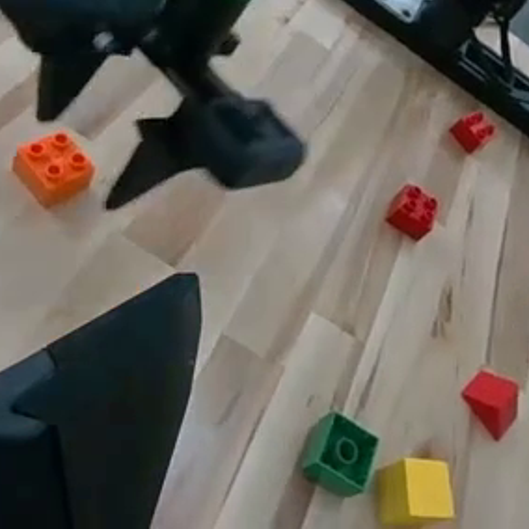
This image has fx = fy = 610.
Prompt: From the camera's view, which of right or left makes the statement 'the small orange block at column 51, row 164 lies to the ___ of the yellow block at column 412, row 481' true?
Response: left

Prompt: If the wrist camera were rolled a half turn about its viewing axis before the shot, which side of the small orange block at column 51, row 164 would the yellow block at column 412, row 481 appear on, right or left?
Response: left

